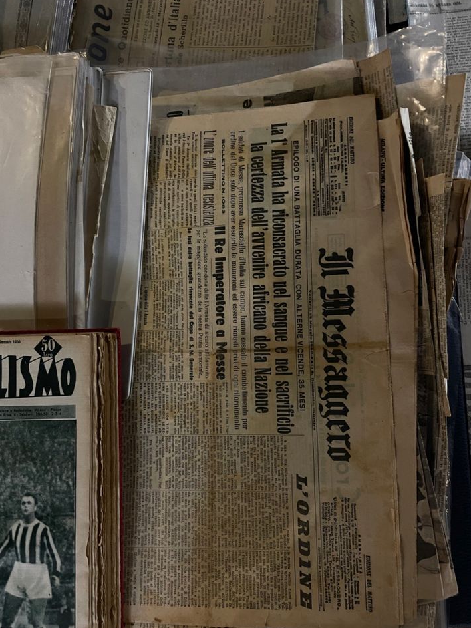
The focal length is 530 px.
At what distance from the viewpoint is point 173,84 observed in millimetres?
610

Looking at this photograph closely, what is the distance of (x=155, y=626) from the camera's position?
52 centimetres

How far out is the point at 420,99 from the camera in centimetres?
54

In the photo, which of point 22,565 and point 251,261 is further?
point 251,261

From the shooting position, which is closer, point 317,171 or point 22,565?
point 22,565

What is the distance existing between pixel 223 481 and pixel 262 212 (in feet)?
0.90

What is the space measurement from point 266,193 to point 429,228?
165 mm

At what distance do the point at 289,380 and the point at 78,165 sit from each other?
294 millimetres

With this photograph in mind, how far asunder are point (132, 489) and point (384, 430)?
254 mm

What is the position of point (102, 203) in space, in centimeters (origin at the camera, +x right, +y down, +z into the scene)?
(-14, -11, 55)

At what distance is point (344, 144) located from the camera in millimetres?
536

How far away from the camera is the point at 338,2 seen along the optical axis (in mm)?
615

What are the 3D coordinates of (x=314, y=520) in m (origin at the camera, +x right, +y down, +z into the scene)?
(0.08, 0.20, 0.51)

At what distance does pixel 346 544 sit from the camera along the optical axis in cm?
50

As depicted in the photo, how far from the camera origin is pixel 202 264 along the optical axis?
1.80 feet

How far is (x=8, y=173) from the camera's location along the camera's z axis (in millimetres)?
504

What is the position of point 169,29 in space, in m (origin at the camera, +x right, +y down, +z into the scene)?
(-0.08, -0.34, 0.63)

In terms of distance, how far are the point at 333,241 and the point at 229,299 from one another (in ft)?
0.39

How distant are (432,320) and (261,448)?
0.68ft

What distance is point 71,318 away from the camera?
20.0 inches
